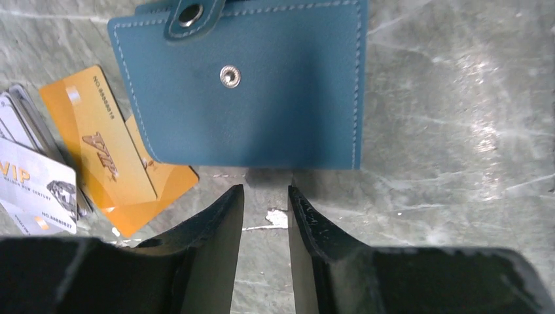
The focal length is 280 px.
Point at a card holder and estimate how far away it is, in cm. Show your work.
Pixel: (245, 86)
Edge pixels: (125, 84), (364, 84)
Apparent span = 364 - 125 = 239 px
Actual span ≈ 10.3 cm
Depth = focal length · actual span / apparent span = 280 · 10.3 / 239 = 12.1 cm
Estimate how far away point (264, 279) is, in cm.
18.2
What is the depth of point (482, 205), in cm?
13.0
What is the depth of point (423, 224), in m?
0.14
